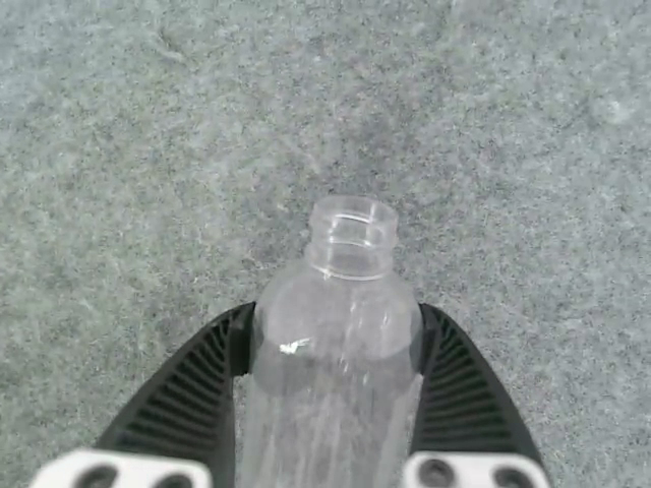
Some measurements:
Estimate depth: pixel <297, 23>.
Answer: 252 millimetres
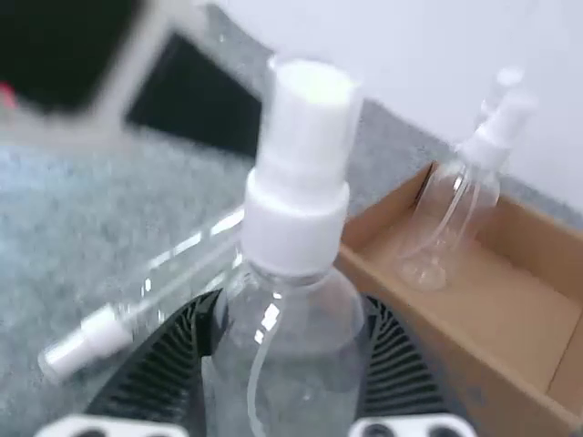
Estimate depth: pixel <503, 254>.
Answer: 334 millimetres
